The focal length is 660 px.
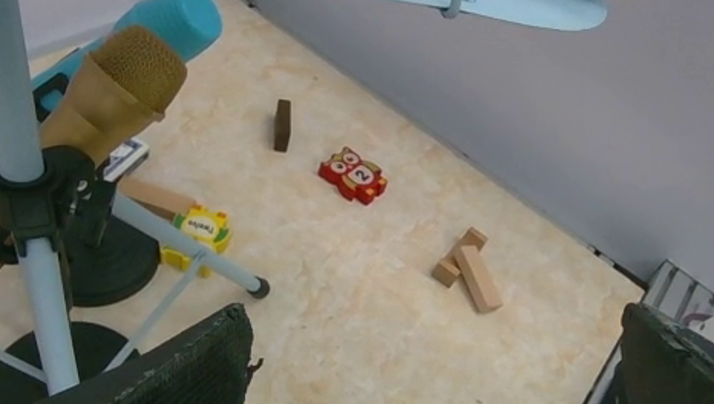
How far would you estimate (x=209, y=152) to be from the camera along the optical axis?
763 millimetres

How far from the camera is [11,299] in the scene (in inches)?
23.26

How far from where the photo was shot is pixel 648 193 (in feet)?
2.571

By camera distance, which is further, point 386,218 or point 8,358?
point 386,218

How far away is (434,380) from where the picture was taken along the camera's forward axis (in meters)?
0.626

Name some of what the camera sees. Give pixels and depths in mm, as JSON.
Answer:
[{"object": "gold microphone", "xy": [83, 114], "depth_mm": 366}, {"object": "table", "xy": [359, 374], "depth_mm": 614}, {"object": "wooden blocks", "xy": [469, 268], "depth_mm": 705}]

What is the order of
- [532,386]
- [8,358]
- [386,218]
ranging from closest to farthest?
[8,358] < [532,386] < [386,218]

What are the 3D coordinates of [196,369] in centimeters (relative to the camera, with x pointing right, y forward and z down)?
(-2.7, 11.6, 2.9)

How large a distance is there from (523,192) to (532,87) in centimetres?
15.5

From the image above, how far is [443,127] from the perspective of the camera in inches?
36.61

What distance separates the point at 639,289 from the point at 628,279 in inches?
0.72

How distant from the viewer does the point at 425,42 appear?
0.879 meters

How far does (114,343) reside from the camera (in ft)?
1.868

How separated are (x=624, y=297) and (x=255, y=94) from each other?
51.6cm

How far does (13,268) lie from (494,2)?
0.549 metres

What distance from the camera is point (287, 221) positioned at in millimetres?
721

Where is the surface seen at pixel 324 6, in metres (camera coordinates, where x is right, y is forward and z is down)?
(-0.043, 0.957, -0.274)

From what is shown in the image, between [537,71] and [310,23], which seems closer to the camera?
[537,71]
